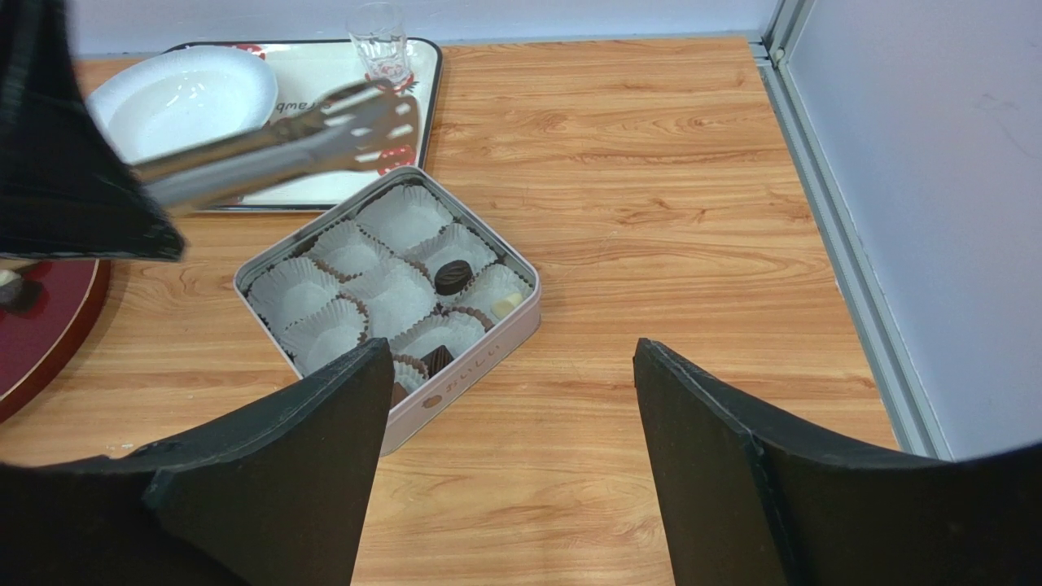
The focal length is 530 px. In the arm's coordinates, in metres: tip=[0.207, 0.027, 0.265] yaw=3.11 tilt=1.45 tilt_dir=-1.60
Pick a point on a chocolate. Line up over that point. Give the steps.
Chocolate: pixel (453, 275)
Where the gripper would land: (526, 514)
Error right in the image ≈ -0.059 m
Error up in the image ≈ 0.184 m
Image right, in the arm's axes = (cos(yaw), sin(yaw)) = (cos(3.11), sin(3.11)) = (-1.000, 0.032)
Image up, in the arm's axes = (-sin(yaw), cos(yaw)) = (-0.032, -1.000)
Move = error right × image right + error up × image up = -0.059 × (-1.000, 0.032) + 0.184 × (-0.032, -1.000) = (0.053, -0.186) m
Goal = tip + move = (0.207, 0.027) + (0.053, -0.186) = (0.260, -0.159) m
Distance to move = √(0.053² + (-0.186)²) = 0.193 m
Lined up already (within 0.02 m)? 0.193 ≥ 0.02, so no
